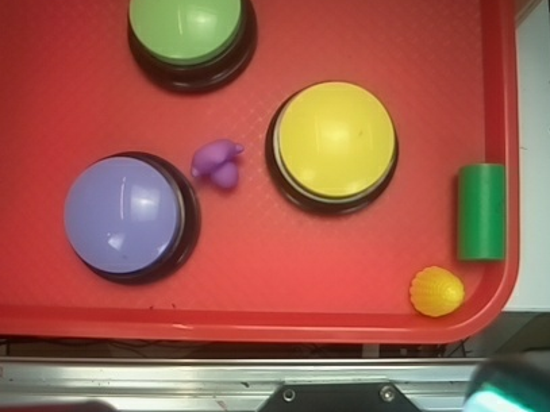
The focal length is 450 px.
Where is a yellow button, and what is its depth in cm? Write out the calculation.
Location: (331, 142)
Edge pixels: (275, 141), (395, 141)
Apparent size = 395 − 275 = 120 px
Physical size ≈ 7.3 cm
Distance from the camera = focal length × physical size / apparent size = 450 × 7.3 / 120 = 27.4 cm
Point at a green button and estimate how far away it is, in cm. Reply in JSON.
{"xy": [188, 12], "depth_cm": 26.9}
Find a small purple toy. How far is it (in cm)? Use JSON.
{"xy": [219, 164], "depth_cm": 27.2}
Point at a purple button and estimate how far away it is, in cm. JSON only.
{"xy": [130, 218], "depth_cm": 26.5}
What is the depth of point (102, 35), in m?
0.299
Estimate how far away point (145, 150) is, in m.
0.298
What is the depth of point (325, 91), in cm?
26.9
